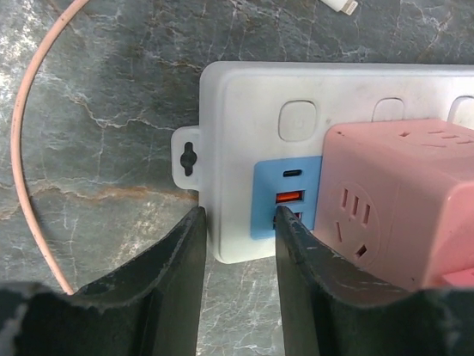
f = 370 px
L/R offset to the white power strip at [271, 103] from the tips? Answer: Right 1.2 cm.
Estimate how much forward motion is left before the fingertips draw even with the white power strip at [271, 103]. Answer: 2.0 cm.
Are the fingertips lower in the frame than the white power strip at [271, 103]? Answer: Yes.
